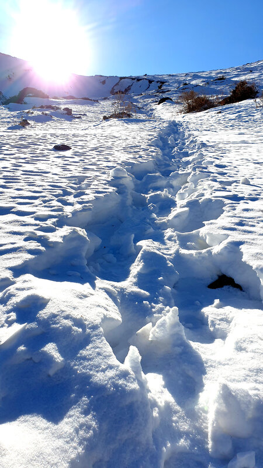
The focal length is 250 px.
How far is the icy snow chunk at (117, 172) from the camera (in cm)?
410.5
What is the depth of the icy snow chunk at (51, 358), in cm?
114.0
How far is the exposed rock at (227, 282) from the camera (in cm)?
203.4
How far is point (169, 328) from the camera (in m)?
1.438
